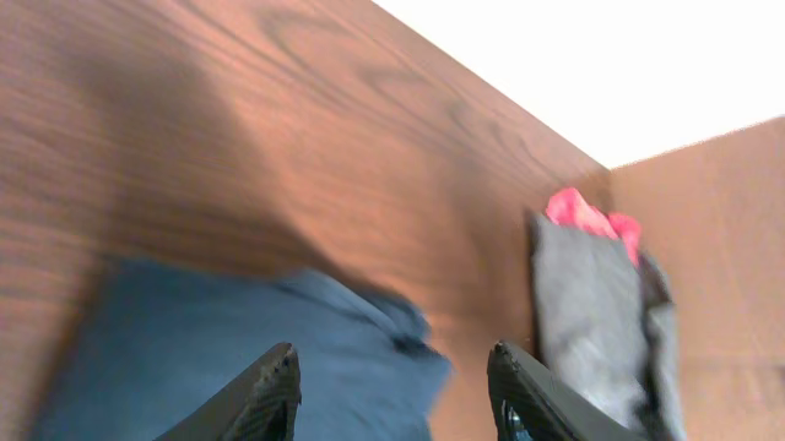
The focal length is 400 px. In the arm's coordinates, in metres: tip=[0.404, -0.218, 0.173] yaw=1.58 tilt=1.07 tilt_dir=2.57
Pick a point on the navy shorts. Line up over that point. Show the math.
Navy shorts: pixel (234, 357)
Spot straight below the gripper: (158, 365)
Offset right in the picture: about 0.042 m
Offset up in the picture: about 0.006 m
Picture right, in the arm's axes = (cos(yaw), sin(yaw)) = (cos(1.58), sin(1.58)) = (-0.009, 1.000)
Picture up, in the arm's axes = (-sin(yaw), cos(yaw)) = (-1.000, -0.009)
Move = offset right * picture right + offset up * picture up = 0.042 * (-0.009, 1.000) + 0.006 * (-1.000, -0.009) = (-0.006, 0.042) m
Goal = tip + move = (0.404, -0.218) + (-0.006, 0.042) = (0.398, -0.176) m
Distance to move = sqrt((-0.006)^2 + 0.042^2) = 0.042 m
Lined up to begin with (within 0.02 m)? 0.042 >= 0.02, so no
